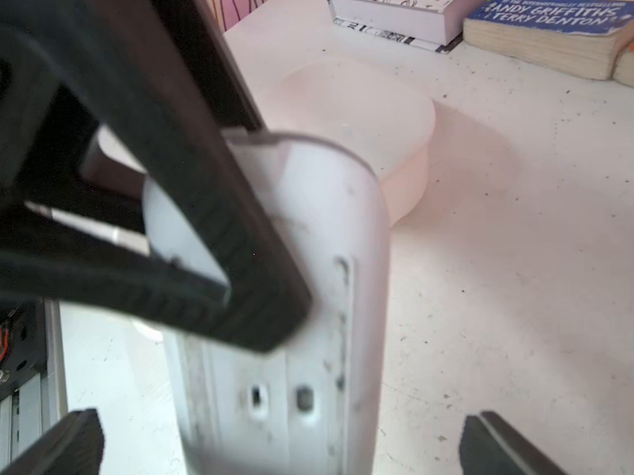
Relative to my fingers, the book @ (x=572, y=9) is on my right.
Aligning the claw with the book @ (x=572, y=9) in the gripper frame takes 22.8 cm to the right and 9.4 cm up.
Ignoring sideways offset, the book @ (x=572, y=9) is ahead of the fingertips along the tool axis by 28.1 cm.
